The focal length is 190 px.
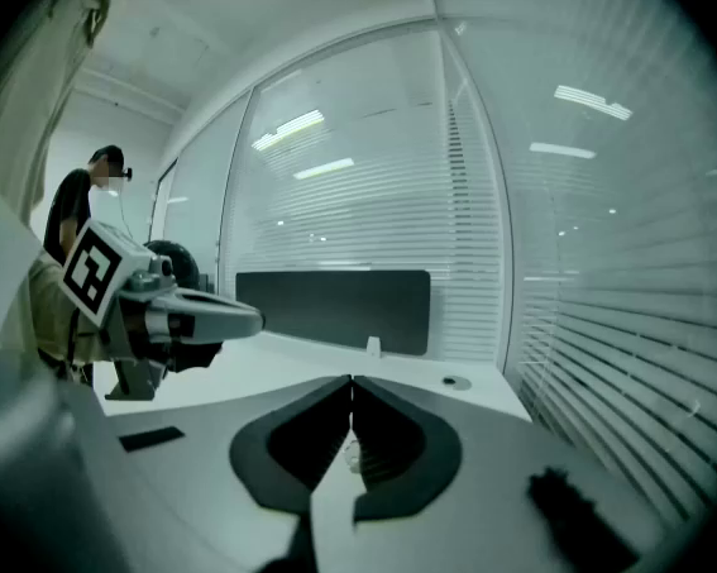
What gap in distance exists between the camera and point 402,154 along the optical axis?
1.707ft

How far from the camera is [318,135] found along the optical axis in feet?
2.049

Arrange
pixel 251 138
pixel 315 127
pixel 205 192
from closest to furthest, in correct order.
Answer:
pixel 315 127
pixel 251 138
pixel 205 192

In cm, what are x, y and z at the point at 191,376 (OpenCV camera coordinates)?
(-37.5, 20.8, 32.6)

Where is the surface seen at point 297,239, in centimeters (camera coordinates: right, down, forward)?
(-22.1, -17.0, 66.3)

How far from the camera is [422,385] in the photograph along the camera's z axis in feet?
1.258

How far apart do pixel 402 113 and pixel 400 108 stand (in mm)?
29

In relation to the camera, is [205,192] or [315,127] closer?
[315,127]

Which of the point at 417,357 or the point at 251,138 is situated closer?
the point at 417,357

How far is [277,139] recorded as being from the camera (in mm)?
701

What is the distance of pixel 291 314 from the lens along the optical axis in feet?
2.111

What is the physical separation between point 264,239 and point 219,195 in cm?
51.7

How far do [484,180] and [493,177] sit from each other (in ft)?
0.089

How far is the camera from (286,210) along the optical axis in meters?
0.680

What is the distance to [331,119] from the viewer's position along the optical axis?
1.974 ft

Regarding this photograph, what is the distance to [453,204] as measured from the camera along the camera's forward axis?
48.3cm

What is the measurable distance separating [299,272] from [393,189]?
0.407 meters
